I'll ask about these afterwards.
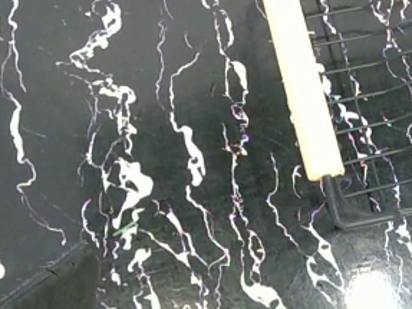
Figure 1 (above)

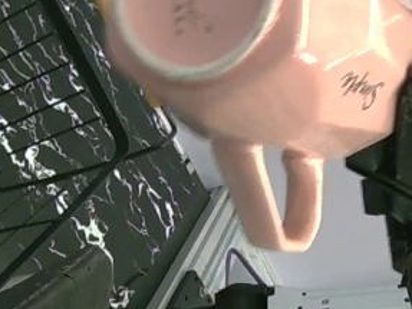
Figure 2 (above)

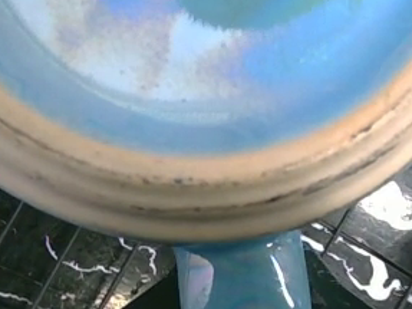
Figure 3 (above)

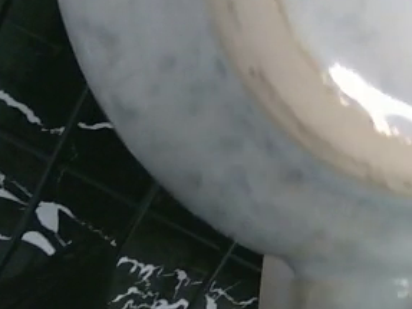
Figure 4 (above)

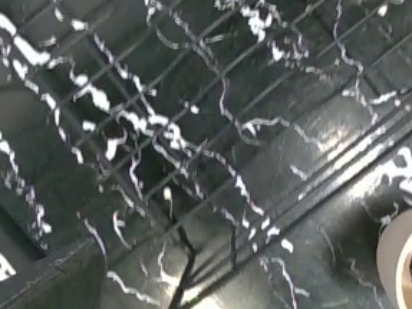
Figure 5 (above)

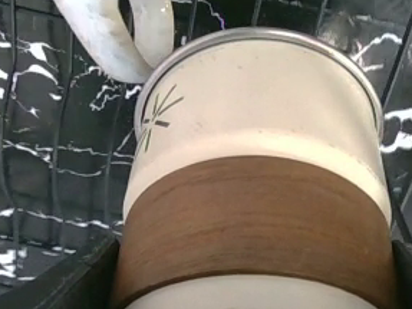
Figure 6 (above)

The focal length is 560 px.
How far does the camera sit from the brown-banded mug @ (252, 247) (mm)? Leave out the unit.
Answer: 107
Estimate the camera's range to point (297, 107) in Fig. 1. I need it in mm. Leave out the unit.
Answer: 277
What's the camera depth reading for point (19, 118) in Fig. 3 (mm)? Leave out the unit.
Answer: 70
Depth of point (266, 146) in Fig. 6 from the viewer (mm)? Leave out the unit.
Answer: 124
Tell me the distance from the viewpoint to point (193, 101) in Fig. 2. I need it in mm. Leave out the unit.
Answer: 145
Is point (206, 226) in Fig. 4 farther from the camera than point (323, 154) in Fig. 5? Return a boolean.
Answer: false
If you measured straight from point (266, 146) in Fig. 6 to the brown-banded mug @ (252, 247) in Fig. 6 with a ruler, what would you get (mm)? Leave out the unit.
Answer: 26
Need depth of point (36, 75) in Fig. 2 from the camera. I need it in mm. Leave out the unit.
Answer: 651
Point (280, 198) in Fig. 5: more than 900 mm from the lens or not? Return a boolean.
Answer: false
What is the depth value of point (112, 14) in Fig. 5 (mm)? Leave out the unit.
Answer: 388
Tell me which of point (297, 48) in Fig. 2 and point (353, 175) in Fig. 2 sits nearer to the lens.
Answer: point (297, 48) in Fig. 2
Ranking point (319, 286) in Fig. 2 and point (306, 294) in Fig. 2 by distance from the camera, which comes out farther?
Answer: point (319, 286) in Fig. 2
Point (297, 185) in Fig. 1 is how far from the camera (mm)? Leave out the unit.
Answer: 467
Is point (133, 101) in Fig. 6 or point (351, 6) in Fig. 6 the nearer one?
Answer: point (351, 6) in Fig. 6
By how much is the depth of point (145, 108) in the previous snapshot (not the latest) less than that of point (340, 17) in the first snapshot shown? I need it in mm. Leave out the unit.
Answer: 117
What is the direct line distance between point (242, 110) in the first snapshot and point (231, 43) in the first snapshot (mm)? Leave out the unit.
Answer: 62
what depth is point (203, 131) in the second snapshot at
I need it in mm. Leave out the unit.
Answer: 157
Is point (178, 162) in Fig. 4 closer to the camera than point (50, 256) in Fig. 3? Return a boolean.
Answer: true
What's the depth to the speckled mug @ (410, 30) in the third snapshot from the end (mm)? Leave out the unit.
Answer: 52
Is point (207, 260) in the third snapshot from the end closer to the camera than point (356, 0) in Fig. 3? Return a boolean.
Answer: false
